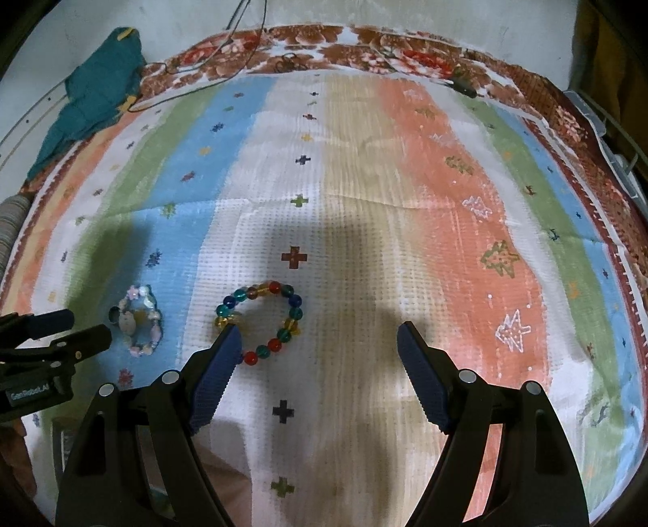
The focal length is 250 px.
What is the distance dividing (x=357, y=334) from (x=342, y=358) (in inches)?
0.77

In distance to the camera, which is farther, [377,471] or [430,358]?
[377,471]

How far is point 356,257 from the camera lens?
19.3 centimetres

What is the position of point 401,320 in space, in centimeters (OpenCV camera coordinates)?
(5.6, 3.9, 16.9)

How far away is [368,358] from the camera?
157mm

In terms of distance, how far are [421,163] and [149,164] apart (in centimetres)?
36.7

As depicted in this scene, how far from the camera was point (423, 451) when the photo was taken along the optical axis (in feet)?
0.401

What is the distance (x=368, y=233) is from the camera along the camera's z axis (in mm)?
203

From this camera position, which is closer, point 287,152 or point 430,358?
point 430,358

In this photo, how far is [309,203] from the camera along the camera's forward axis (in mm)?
219

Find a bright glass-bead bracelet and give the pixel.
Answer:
(261, 320)

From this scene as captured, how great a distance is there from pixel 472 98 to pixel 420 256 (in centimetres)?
50.6

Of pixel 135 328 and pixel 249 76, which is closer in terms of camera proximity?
pixel 135 328

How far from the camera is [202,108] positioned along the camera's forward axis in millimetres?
348

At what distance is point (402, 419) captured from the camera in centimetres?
13.6

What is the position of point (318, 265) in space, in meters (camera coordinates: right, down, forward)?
(-0.004, 0.001, 0.191)

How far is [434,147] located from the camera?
0.274m

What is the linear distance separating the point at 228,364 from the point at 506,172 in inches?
15.45
